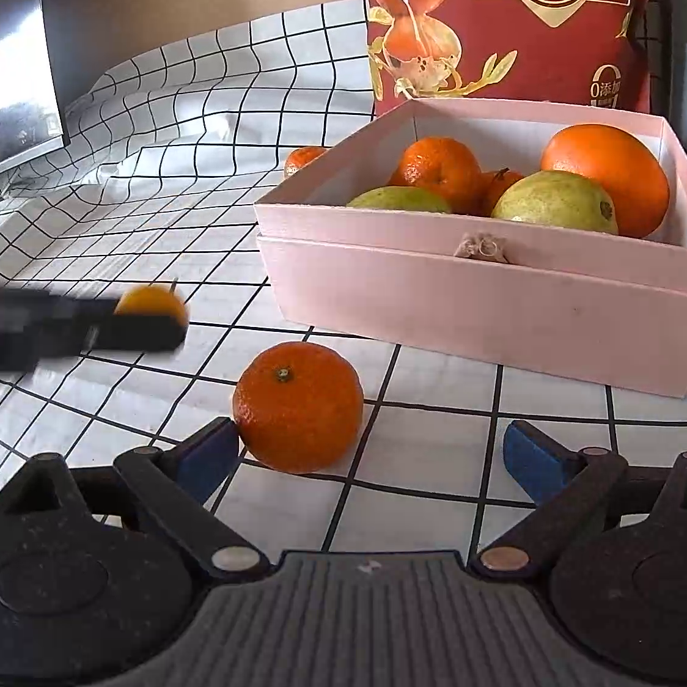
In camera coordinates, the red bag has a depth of 27 cm.
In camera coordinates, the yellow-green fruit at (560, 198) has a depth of 18 cm.
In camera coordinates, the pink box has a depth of 15 cm.
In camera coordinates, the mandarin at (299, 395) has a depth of 14 cm.
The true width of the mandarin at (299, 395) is 4 cm.
